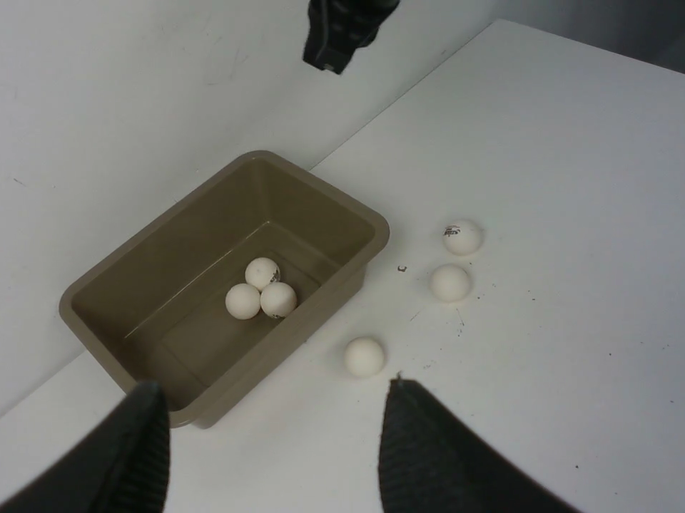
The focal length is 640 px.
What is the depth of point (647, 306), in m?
0.63
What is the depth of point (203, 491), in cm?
60.8
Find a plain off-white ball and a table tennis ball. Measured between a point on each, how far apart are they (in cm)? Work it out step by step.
Plain off-white ball: at (449, 280), depth ≈ 65.5 cm
Table tennis ball: at (243, 296), depth ≈ 69.6 cm
Offset across the image ≈ 21.1 cm
Depth offset = 69.6 - 65.5 = 4.1 cm
Straight-line distance = sqrt(offset across the image^2 + depth offset^2) = sqrt(21.1^2 + 4.1^2) = 21.5 cm
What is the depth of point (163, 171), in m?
0.70
